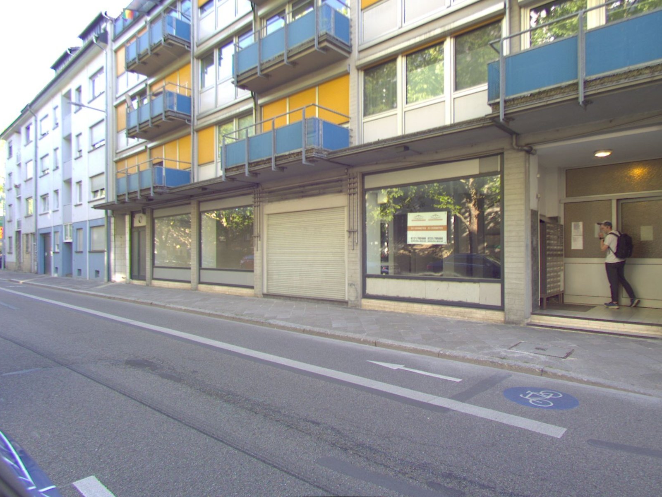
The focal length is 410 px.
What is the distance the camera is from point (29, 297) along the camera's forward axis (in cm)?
1634

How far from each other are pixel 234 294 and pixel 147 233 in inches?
276

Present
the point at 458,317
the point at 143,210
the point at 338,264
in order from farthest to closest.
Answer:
the point at 143,210 > the point at 338,264 > the point at 458,317

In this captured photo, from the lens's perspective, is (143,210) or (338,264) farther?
(143,210)

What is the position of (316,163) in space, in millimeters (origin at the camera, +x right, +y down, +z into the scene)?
(-347, -2041, 10243)

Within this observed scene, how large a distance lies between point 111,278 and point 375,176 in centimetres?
1707

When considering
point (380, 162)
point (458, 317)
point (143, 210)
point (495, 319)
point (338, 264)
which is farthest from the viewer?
point (143, 210)

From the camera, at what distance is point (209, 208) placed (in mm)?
15393

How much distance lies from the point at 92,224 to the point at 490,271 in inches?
833

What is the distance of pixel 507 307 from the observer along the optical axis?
313 inches

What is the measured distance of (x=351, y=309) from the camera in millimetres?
10371

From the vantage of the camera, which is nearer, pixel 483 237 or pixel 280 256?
pixel 280 256

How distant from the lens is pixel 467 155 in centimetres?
850

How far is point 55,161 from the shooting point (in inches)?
1146

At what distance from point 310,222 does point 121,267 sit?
14272 millimetres

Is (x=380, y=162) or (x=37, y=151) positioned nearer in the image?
(x=380, y=162)

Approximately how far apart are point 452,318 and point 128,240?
16.9 meters

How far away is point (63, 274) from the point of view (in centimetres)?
2770

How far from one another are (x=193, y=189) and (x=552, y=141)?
11.0m

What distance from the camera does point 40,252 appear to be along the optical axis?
3180 centimetres

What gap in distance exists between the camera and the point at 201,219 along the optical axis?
15.9 m

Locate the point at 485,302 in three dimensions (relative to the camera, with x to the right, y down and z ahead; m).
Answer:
(3.12, 1.07, 8.29)

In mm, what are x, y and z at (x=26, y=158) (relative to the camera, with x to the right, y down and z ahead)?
(-25041, -7173, 34576)
